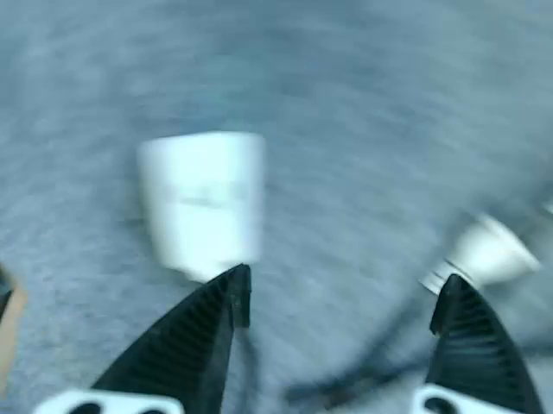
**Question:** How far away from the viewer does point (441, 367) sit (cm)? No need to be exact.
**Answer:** 8

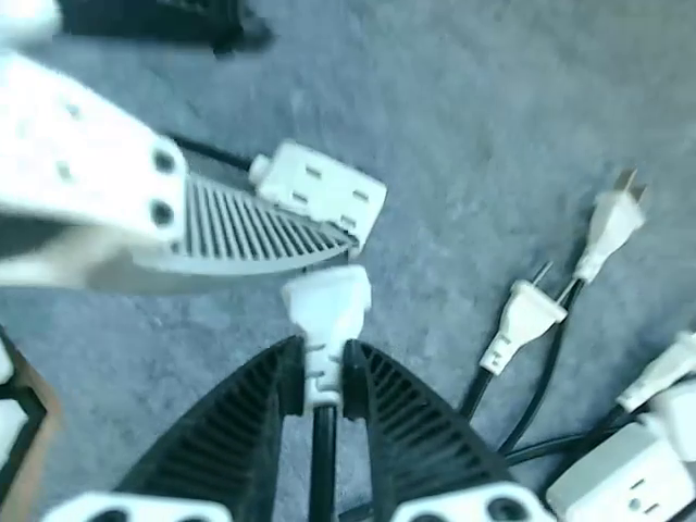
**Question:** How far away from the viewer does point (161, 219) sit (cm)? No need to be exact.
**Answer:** 10

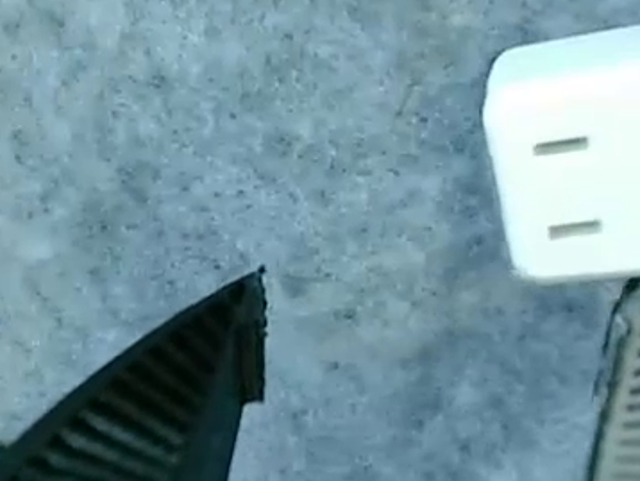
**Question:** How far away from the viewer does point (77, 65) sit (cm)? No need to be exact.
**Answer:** 15

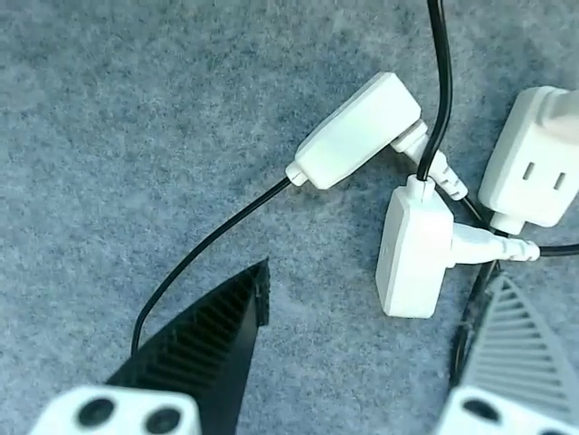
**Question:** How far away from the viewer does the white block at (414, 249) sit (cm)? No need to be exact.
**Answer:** 16

